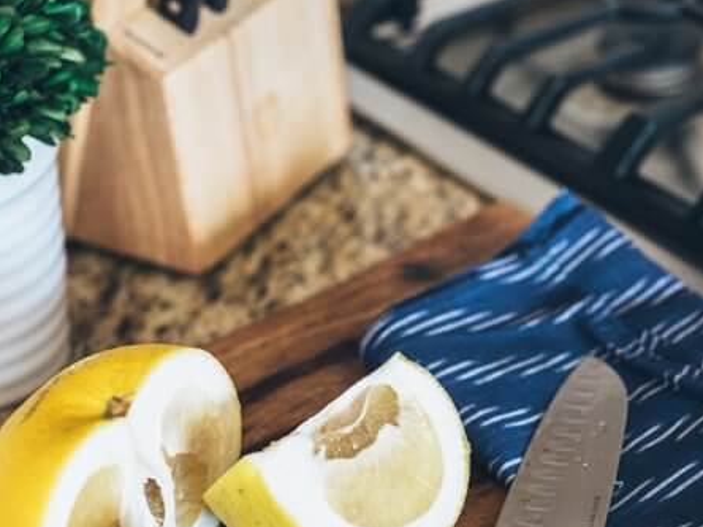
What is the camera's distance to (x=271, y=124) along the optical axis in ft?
2.74

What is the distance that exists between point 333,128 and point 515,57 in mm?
131

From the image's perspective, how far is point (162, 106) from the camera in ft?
2.47

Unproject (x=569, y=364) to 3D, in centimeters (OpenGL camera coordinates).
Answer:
(11, -5, -67)

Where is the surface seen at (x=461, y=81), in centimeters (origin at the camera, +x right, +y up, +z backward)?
(8, 13, -93)

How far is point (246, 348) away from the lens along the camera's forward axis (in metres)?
0.71

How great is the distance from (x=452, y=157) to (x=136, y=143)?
22 cm

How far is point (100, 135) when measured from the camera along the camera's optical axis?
2.60 feet

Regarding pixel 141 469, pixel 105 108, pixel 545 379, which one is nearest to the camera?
pixel 141 469

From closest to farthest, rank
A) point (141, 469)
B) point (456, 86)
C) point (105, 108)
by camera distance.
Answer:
point (141, 469) → point (105, 108) → point (456, 86)

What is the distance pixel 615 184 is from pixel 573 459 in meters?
0.25

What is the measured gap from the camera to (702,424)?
2.07 ft

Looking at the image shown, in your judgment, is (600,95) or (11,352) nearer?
(11,352)

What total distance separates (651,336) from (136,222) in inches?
12.7

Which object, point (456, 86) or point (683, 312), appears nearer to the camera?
point (683, 312)

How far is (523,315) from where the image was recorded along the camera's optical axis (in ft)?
2.33

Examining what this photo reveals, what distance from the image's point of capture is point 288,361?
70 centimetres

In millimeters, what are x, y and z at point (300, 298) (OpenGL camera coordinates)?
(-31, -21, -803)

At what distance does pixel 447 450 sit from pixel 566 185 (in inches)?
12.0

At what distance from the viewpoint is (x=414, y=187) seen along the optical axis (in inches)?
34.9

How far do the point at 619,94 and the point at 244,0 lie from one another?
11.3 inches

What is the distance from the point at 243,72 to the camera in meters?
0.80

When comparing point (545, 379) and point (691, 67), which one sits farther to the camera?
point (691, 67)
